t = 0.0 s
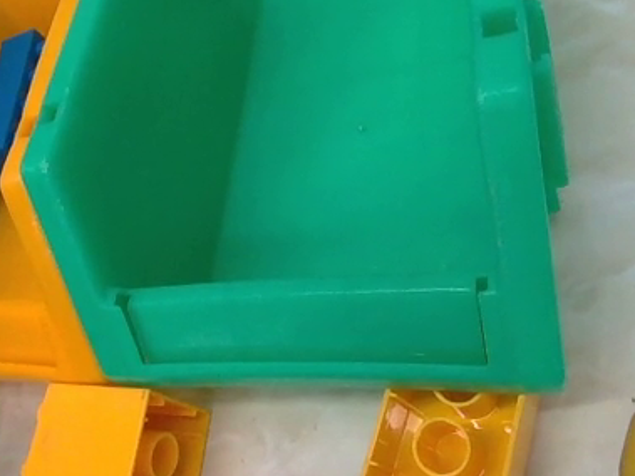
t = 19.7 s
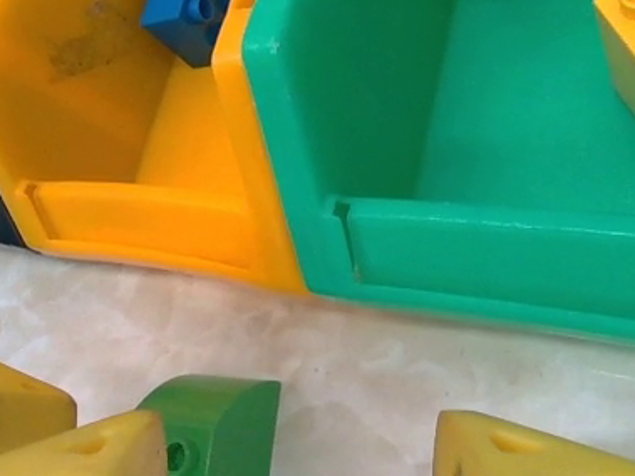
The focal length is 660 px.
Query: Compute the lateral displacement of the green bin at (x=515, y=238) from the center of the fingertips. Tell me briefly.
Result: Estimate: 4.3 centimeters to the right.
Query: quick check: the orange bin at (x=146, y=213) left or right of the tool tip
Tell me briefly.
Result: From what I can see, left.
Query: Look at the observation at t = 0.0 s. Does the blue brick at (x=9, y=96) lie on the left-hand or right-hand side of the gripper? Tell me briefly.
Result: For the blue brick at (x=9, y=96), it's left.
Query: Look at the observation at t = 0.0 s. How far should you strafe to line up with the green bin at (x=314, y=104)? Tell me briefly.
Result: My estimate is 0.6 centimeters to the right.
